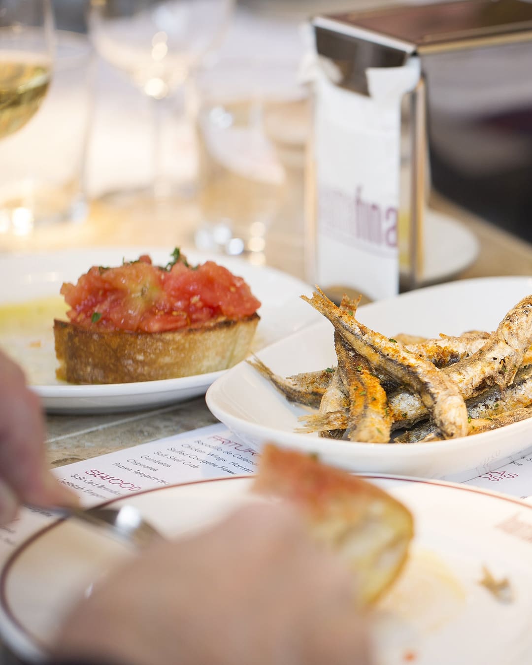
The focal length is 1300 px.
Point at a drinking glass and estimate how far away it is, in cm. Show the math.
Pixel: (248, 154)
Edges: (238, 254), (254, 60)
Size in pixels = √((254 − 238)² + (254 − 60)²) = 195 px
Real size ≈ 13.1 cm
Depth = focal length × real size ÷ size in pixels = 1300 × 13.1 ÷ 195 = 87.3 cm
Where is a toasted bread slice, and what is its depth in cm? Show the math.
Pixel: (149, 351)
Edges: (58, 359), (249, 343)
Size in pixels = √((249 − 58)² + (359 − 343)²) = 192 px
Real size ≈ 9.5 cm
Depth = focal length × real size ÷ size in pixels = 1300 × 9.5 ÷ 192 = 64.3 cm
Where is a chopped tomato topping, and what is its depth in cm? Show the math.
Pixel: (156, 296)
Edges: (64, 298), (252, 294)
Size in pixels = √((252 − 64)² + (298 − 294)²) = 188 px
Real size ≈ 9.4 cm
Depth = focal length × real size ÷ size in pixels = 1300 × 9.4 ÷ 188 = 65.0 cm
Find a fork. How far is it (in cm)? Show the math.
Pixel: (114, 522)
Edges: (28, 507), (162, 536)
Size in pixels = √((162 − 28)² + (536 − 507)²) = 137 px
Real size ≈ 5.1 cm
Depth = focal length × real size ÷ size in pixels = 1300 × 5.1 ÷ 137 = 48.4 cm
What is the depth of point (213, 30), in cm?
95.2
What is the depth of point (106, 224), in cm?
97.8
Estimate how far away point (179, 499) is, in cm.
50.6
